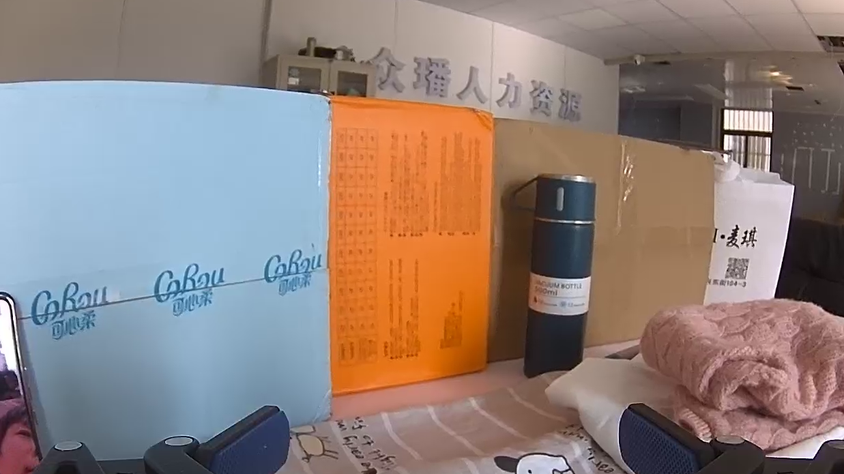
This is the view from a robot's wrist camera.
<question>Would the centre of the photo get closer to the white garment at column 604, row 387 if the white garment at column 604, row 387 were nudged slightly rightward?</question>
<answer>no</answer>
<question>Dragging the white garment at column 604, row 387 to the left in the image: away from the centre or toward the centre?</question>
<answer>toward the centre</answer>
